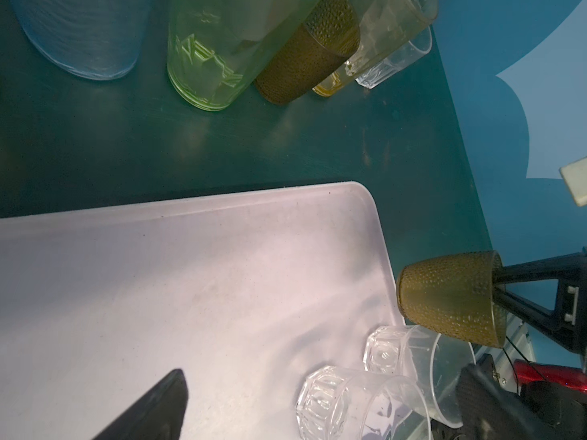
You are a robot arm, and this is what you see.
How far are the fingers' ends from the tall blue tumbler @ column 80, row 2?
a) 20.8 centimeters b) 33.9 centimeters
a) 20.8 centimeters
Tell me how much farther the gripper must advance to line up with the tall green tumbler @ column 243, row 4.
a) 23.0 centimeters b) 11.9 centimeters
b) 11.9 centimeters
State the lateral offset of the tall green tumbler @ column 243, row 4 with respect to the gripper tips.
a) 4.0 centimeters right b) 4.0 centimeters left
b) 4.0 centimeters left
Based on the wrist camera, what up or down move of the end effector aligns it with the tall green tumbler @ column 243, row 4?
a) 12.3 centimeters down b) 12.3 centimeters up
b) 12.3 centimeters up
